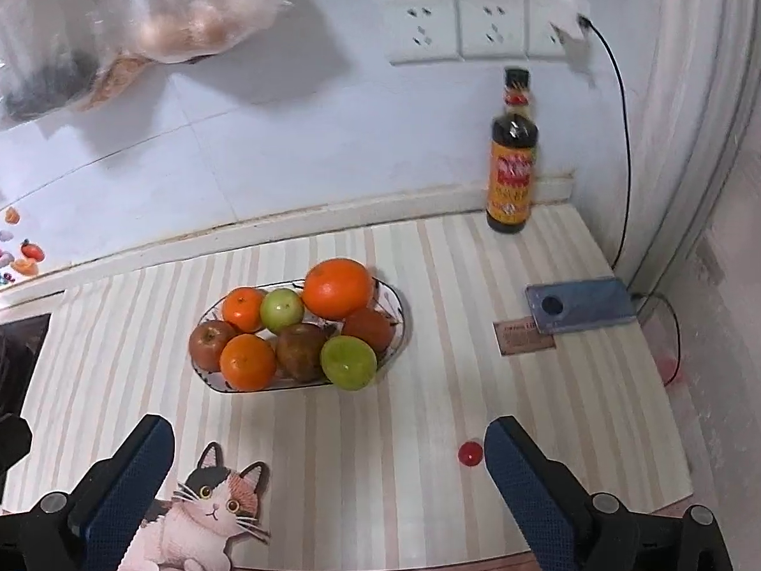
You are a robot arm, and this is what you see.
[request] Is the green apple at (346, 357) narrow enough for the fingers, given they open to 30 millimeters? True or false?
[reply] false
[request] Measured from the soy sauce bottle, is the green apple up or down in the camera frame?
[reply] down
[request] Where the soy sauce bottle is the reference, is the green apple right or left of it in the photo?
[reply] left
